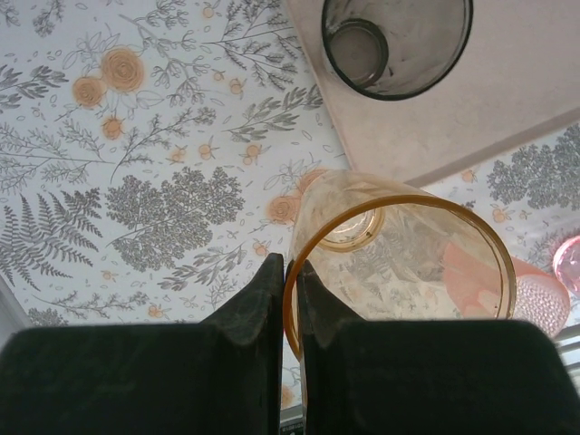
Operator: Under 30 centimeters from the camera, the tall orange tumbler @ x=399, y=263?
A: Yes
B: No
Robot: A
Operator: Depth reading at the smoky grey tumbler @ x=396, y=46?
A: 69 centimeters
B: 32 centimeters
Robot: B
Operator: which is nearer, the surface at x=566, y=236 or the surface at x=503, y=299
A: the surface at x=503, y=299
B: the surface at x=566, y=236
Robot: A
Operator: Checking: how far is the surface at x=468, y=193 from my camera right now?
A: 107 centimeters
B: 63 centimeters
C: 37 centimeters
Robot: C
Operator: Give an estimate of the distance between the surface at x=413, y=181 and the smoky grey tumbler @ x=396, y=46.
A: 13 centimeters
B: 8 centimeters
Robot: A
